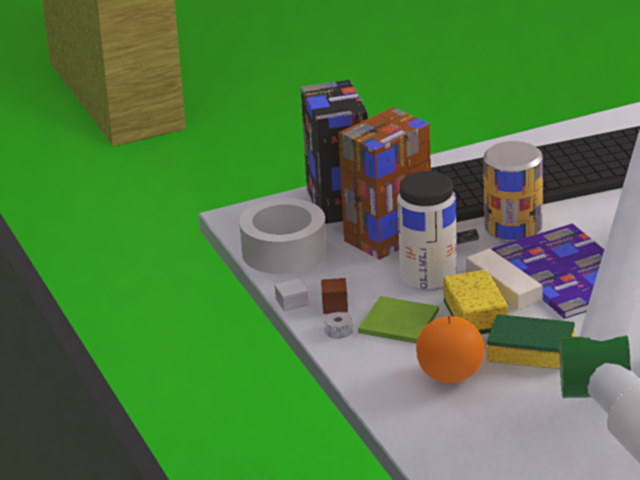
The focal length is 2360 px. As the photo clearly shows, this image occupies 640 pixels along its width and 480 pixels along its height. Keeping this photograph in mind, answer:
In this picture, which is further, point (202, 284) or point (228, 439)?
point (202, 284)

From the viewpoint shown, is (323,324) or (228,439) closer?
(323,324)

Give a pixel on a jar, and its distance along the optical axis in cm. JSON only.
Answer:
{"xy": [427, 229], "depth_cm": 285.6}

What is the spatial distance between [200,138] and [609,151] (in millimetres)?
2211

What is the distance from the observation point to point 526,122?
5.254 metres

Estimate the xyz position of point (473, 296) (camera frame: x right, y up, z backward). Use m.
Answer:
(0.184, -0.068, -2.823)

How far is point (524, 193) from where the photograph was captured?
9.704 ft

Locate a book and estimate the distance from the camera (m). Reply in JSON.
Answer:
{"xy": [558, 266], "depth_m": 2.921}

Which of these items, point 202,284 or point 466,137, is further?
point 466,137

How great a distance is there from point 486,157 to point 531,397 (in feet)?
1.281

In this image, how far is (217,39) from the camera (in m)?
5.694

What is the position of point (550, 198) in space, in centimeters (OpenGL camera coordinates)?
(30.0, 5.4, -307.0)

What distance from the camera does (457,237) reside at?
9.731 ft

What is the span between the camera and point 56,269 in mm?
4810

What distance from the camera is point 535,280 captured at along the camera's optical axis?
2896 mm

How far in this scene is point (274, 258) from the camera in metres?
2.946

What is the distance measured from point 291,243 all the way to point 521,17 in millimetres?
2882

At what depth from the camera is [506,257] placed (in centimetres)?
294.5

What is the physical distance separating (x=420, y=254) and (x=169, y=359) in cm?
169.3
